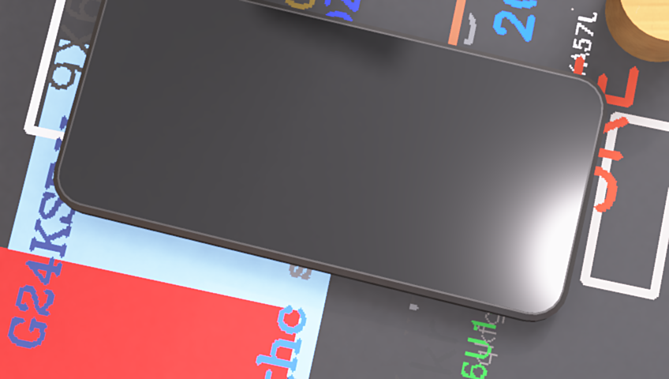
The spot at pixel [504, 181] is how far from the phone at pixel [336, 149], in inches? around 1.8 inches
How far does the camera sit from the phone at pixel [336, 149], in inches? around 15.6 inches
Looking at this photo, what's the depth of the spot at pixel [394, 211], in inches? around 15.5 inches
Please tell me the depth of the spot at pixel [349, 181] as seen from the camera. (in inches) around 15.5 inches
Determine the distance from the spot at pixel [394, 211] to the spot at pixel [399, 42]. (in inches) around 1.8 inches
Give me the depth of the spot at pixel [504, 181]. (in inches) around 15.5 inches
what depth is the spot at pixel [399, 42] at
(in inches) around 15.8 inches
